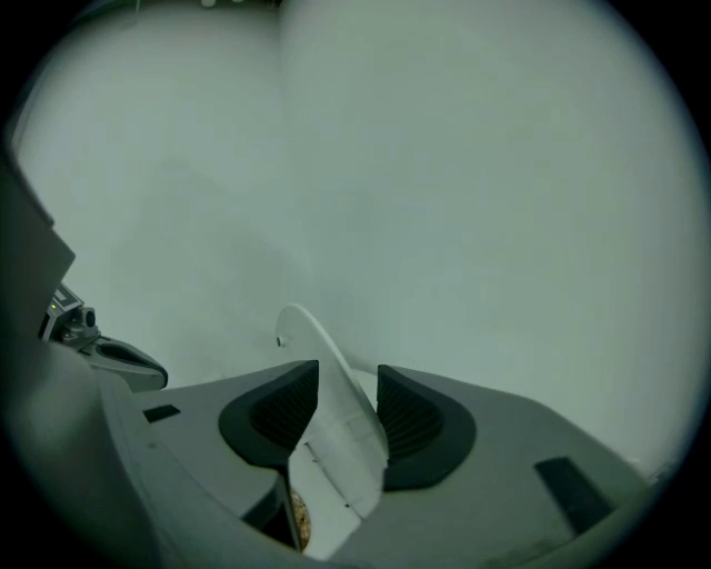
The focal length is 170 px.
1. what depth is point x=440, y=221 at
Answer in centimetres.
26.5 centimetres.
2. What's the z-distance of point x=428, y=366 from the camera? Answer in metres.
0.381 metres.
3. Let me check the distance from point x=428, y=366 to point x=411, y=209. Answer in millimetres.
368 millimetres.
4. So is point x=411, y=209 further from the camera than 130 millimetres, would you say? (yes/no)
Yes.
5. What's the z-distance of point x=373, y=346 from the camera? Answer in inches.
21.4 inches.
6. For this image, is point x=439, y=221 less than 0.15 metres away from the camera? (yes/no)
No.
